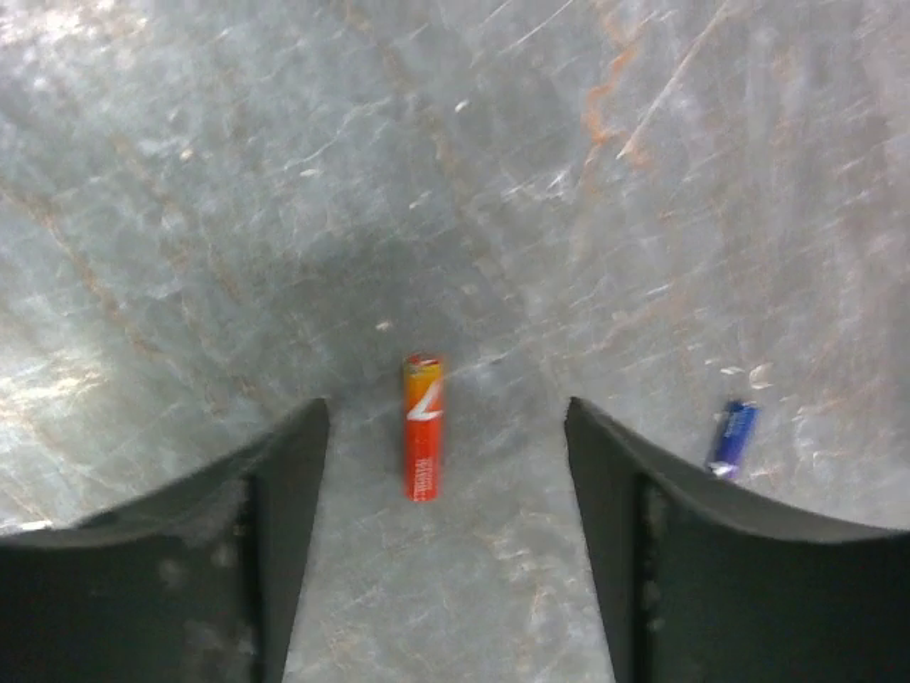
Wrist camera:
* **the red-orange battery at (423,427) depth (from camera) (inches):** 6.3
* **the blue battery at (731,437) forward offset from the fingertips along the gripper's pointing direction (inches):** 1.2
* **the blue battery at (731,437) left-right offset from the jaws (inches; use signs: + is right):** 4.5
